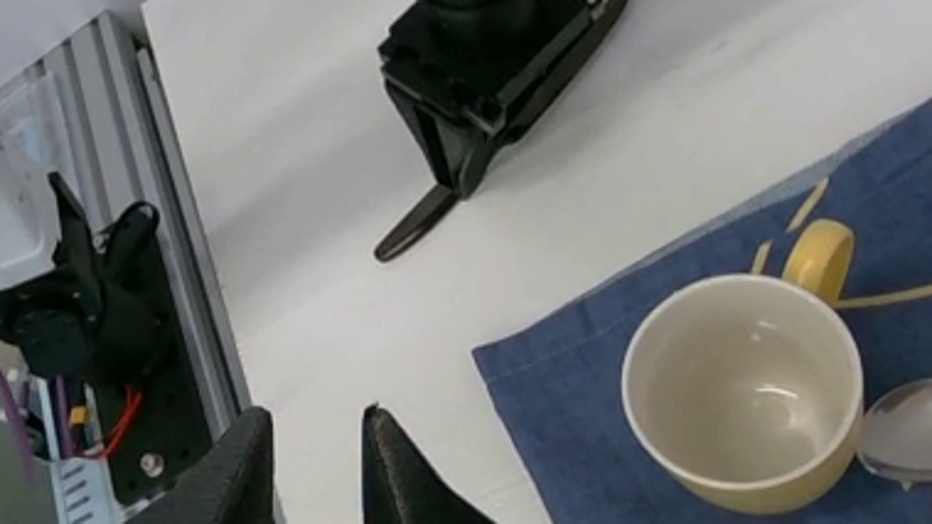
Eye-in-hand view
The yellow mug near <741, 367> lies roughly 30.5cm from the fingertips.
